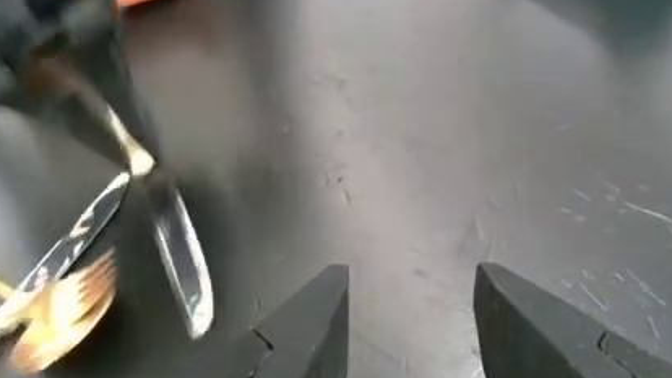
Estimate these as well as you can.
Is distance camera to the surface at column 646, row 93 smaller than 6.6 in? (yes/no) no
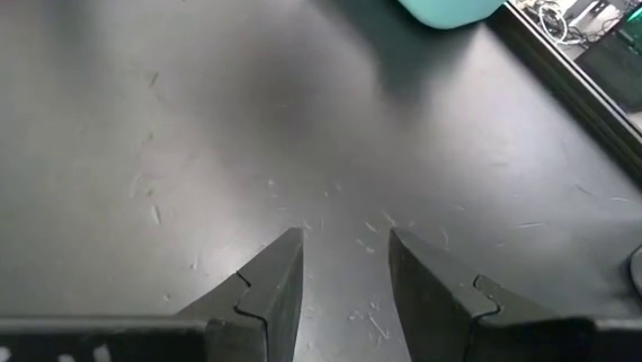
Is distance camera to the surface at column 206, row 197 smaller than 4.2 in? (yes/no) no
